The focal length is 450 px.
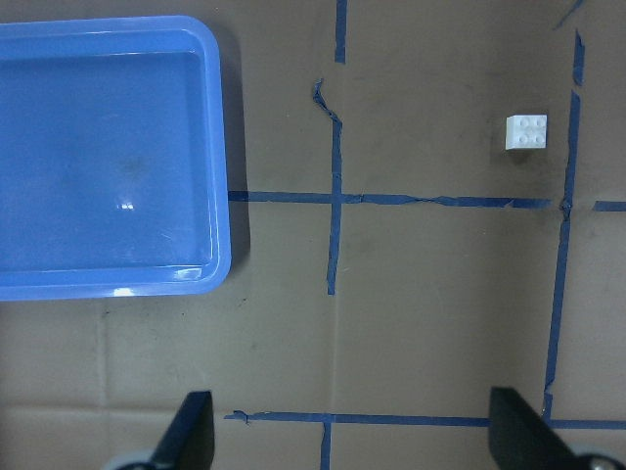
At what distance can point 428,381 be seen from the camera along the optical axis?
489 mm

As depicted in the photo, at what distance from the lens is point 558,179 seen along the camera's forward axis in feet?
1.515

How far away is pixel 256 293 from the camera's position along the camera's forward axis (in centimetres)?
48.0

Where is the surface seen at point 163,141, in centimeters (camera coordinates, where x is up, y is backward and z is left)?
(9.5, -46.3, 15.4)

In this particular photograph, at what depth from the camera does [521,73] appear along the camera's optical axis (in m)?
0.450

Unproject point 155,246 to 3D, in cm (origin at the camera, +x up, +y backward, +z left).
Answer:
(-1.2, -47.6, 16.7)

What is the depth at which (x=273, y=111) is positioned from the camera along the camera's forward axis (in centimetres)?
45.7

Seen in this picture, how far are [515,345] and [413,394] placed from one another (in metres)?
0.121

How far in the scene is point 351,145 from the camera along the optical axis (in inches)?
18.11

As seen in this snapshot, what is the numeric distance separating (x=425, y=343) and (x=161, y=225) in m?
0.304

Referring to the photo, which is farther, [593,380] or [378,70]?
[593,380]

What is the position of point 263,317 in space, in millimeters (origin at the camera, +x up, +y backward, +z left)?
(-88, -483, 55)

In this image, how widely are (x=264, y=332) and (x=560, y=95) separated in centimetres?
38.6

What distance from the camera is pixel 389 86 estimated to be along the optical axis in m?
0.453

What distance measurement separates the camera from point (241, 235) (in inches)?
18.60

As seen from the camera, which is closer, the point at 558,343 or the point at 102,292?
the point at 102,292

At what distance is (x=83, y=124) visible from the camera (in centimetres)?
46.1

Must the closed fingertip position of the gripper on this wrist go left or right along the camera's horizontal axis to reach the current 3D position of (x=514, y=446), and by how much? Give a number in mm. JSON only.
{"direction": "right", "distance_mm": 44}

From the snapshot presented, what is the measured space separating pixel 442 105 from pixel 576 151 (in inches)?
5.67

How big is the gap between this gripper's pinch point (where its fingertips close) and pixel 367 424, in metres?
0.370

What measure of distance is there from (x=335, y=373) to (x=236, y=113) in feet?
0.956

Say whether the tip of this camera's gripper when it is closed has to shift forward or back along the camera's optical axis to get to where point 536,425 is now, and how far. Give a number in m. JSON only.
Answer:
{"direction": "back", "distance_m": 0.041}

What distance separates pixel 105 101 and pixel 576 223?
496 millimetres

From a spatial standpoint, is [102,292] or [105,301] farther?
[105,301]

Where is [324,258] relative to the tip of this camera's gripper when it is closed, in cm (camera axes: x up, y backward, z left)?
(3.4, -31.4, 0.2)
